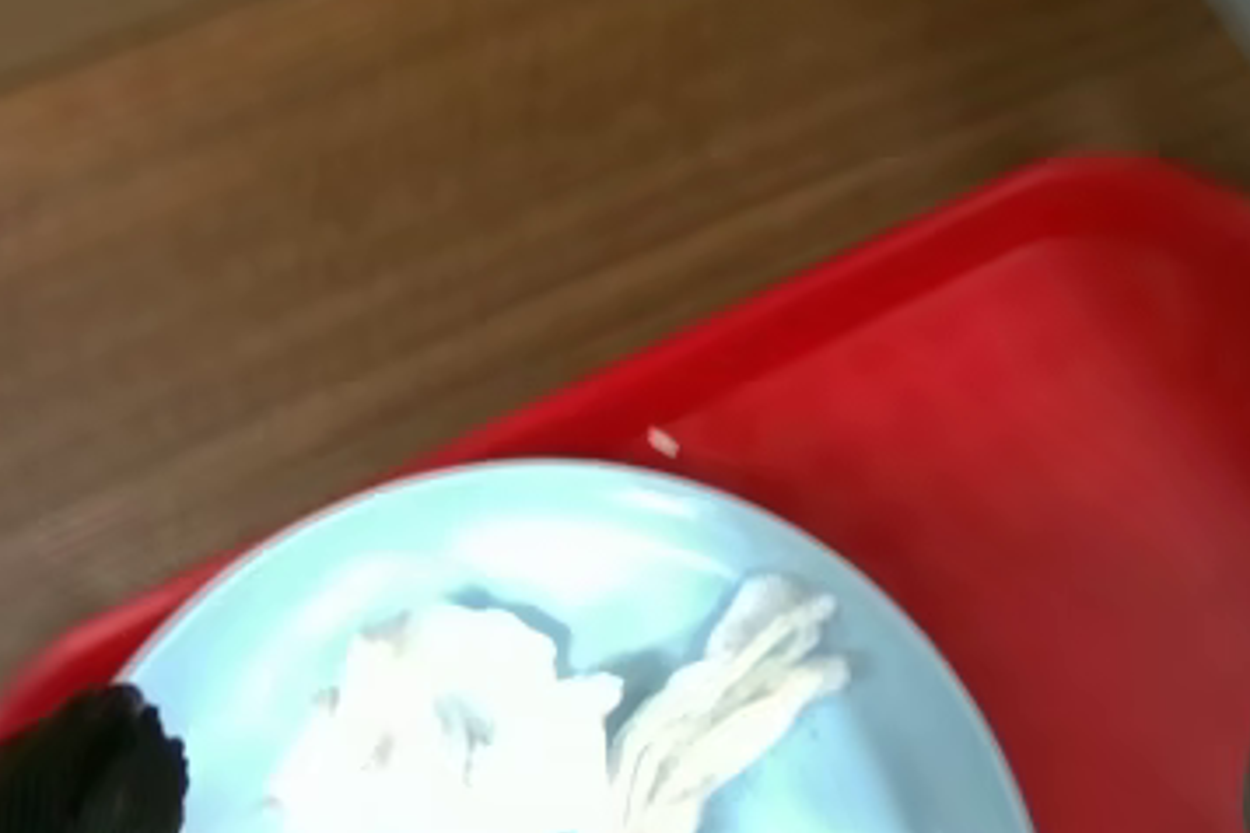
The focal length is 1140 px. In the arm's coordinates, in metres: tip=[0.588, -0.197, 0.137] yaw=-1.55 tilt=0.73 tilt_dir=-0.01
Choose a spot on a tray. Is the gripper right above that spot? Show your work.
Tray: at (1055, 404)
Spot straight below the gripper: (686, 694)
Offset right in the picture ~ 0.078 m
Offset up in the picture ~ 0.060 m
Picture right, in the arm's axes = (cos(yaw), sin(yaw)) = (cos(-1.55), sin(-1.55)) = (0.021, -1.000)
Picture up, in the arm's axes = (-sin(yaw), cos(yaw)) = (1.000, 0.021)
Move = offset right * picture right + offset up * picture up = 0.078 * (0.021, -1.000) + 0.060 * (1.000, 0.021) = (0.062, -0.077) m
Goal = tip + move = (0.588, -0.197) + (0.062, -0.077) = (0.650, -0.274) m
Distance to move = sqrt(0.062**2 + (-0.077)**2) = 0.099 m
Lined up (within 0.02 m)? 0.099 >= 0.02, so no
